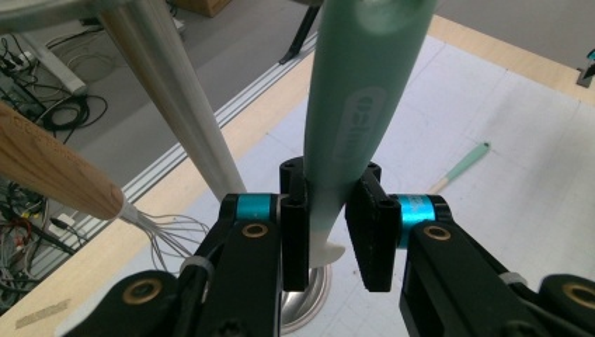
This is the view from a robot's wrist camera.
<question>How far is point <112, 264> from where the picture was taken? A rough figure will do.</question>
<answer>approximately 42 centimeters</answer>
<question>Depth of point <327, 267> from the viewer? A rough figure will do.</question>
<answer>approximately 40 centimeters</answer>
<question>From the camera, how far is point <87, 305>? A rough figure will do.</question>
<answer>approximately 39 centimeters</answer>
<question>Please tell me the depth of point <73, 91> as seen from the camera. A rough figure will do.</question>
<answer>approximately 138 centimeters</answer>
<question>Please tell me the depth of point <229, 157> as seen from the camera. A rough figure will do.</question>
<answer>approximately 16 centimeters</answer>
<question>What distance is there between point <73, 91> and point <416, 209>? A rough figure will do.</question>
<answer>approximately 171 centimeters</answer>
<question>Which is nearest the camera out of point <455, 38> and point <416, 209>?</question>
<answer>point <416, 209></answer>
